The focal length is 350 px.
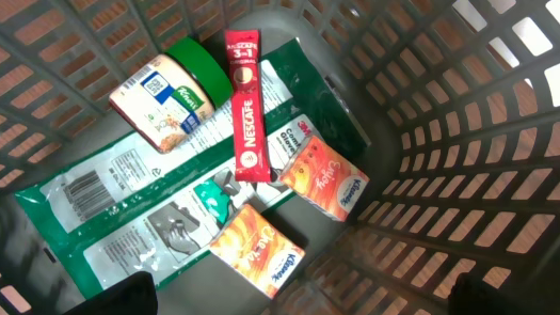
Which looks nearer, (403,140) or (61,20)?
(61,20)

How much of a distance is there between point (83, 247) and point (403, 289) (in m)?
0.268

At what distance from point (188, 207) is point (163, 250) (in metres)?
0.044

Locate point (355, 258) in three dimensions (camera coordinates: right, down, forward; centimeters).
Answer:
(6.2, 8.3, 27.7)

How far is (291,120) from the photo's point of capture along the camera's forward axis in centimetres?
35.5

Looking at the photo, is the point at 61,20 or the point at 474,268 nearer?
the point at 474,268

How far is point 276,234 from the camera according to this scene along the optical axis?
31.2 centimetres

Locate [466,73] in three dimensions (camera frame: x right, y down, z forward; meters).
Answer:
(0.142, -0.064, 0.256)

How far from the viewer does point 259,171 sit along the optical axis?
32.8 cm

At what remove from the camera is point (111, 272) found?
309mm

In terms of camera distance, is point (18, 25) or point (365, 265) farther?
point (365, 265)

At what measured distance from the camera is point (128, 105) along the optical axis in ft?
0.897

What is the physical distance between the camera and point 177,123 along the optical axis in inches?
11.28

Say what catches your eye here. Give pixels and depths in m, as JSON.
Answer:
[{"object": "red Nescafe stick", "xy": [249, 104], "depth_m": 0.343}, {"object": "green-lidded tub", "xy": [173, 92], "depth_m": 0.281}]

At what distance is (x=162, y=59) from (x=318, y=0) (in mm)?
157

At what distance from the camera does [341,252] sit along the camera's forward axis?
0.304 meters

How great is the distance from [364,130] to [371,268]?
0.549ft

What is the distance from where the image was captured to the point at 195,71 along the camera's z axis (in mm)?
291
